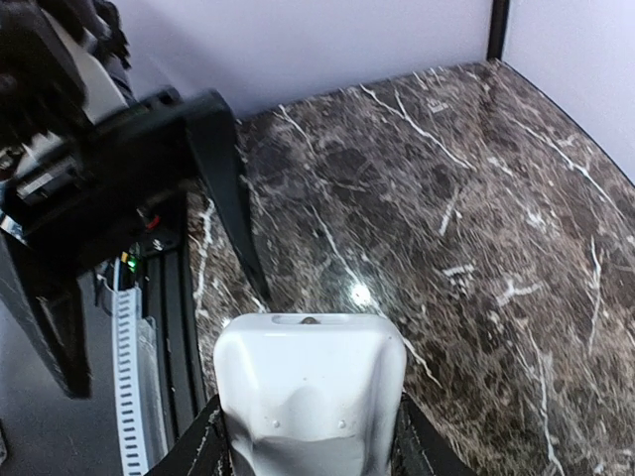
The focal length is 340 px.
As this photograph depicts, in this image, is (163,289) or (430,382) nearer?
(430,382)

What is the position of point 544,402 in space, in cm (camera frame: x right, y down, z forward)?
(24.6, 17.1, 26.7)

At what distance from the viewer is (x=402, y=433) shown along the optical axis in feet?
0.27

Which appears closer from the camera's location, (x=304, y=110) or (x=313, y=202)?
(x=313, y=202)

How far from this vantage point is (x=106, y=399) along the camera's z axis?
341 mm

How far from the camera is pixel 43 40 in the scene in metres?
0.06

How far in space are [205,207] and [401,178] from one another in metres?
0.29

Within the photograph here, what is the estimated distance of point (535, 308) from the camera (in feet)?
1.06

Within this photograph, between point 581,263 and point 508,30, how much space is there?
1.866 feet

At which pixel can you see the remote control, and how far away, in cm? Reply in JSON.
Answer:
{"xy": [310, 388], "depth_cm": 7.4}

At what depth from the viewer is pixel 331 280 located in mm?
393

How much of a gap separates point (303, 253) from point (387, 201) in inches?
5.22

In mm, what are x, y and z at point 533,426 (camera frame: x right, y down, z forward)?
(229, 191, 257)

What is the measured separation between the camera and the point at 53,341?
0.10 meters

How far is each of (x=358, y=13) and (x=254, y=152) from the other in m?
0.33

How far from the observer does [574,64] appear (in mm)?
441

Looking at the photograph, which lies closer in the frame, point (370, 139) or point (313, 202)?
point (313, 202)

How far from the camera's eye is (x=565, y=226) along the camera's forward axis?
0.37m
